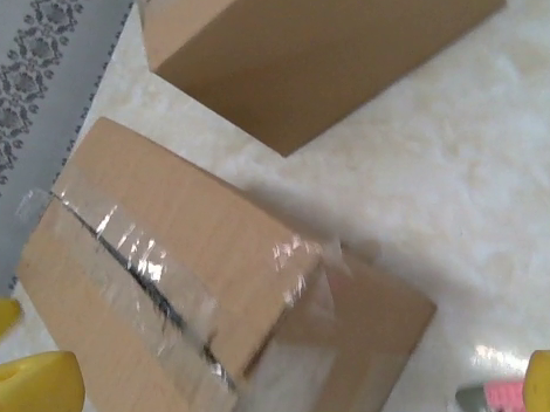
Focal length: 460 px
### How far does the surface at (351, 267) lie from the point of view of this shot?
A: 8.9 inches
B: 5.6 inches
A

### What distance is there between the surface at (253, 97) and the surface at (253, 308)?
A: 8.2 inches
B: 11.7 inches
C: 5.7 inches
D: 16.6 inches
A

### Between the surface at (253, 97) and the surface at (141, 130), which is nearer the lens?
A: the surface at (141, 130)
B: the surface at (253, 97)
B

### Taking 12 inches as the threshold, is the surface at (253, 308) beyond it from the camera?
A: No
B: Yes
A

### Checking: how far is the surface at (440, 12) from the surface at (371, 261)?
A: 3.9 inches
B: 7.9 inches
B

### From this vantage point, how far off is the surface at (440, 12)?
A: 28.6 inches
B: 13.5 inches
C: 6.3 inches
B

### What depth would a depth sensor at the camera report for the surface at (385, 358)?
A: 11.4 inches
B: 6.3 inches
A

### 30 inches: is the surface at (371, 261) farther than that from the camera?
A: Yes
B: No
B

